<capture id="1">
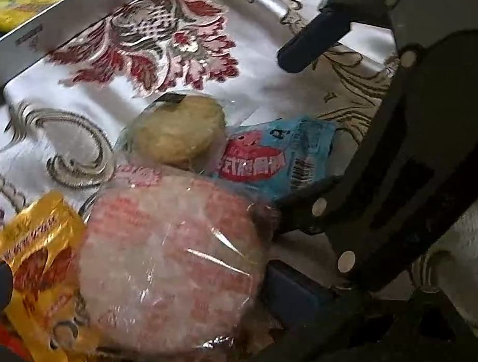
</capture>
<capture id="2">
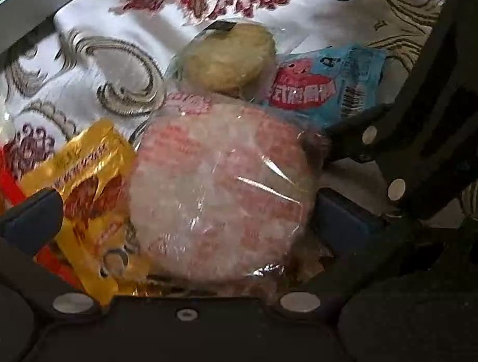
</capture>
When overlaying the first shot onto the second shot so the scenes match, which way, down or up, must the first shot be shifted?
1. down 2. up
2.
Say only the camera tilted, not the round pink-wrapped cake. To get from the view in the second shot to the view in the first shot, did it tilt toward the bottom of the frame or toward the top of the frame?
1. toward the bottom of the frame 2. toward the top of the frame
2.
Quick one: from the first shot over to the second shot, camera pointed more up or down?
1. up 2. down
2.
